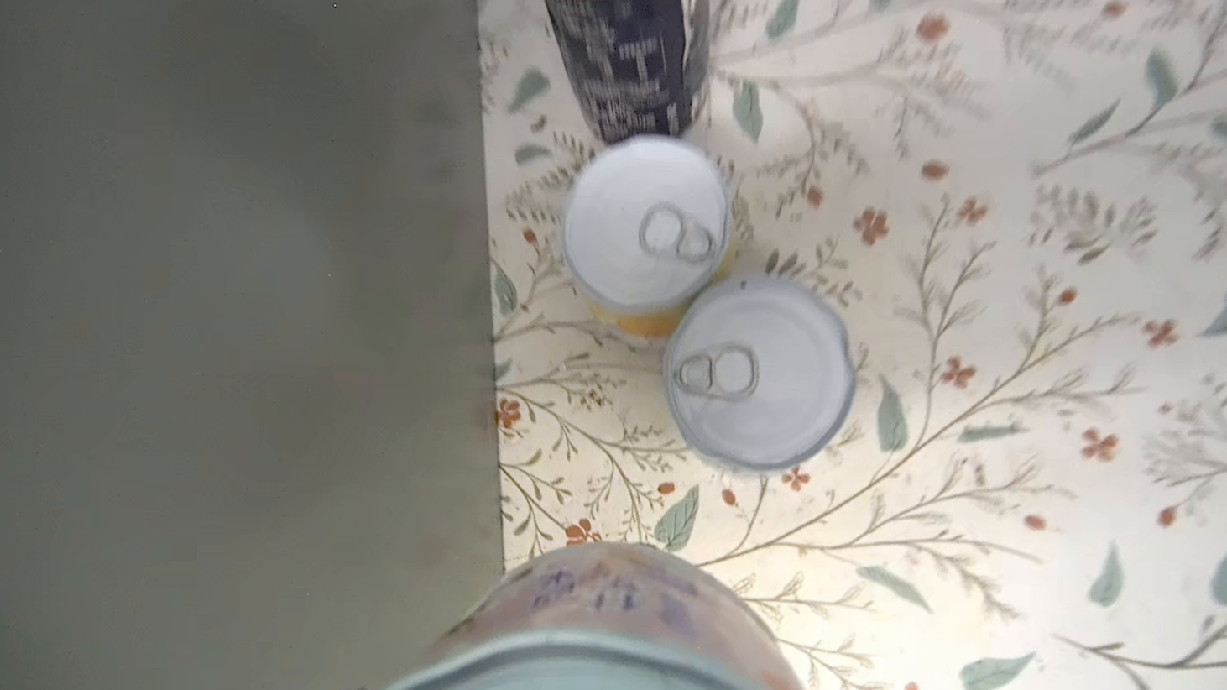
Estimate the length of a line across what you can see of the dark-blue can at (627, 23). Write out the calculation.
True size ≈ 6.9 cm
Edge pixels: (552, 31), (706, 15)
Size in pixels = √((706 − 552)² + (31 − 15)²) = 155 px
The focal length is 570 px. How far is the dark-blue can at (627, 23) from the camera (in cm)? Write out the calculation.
Depth = focal length × true size / size in pixels = 570 × 6.9 / 155 = 25.4 cm
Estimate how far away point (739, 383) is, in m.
0.228
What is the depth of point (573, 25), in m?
0.240
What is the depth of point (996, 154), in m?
0.278
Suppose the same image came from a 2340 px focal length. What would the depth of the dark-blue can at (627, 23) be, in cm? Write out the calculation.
Depth = focal length × true size / size in pixels = 2340 × 6.9 / 155 = 104.2 cm
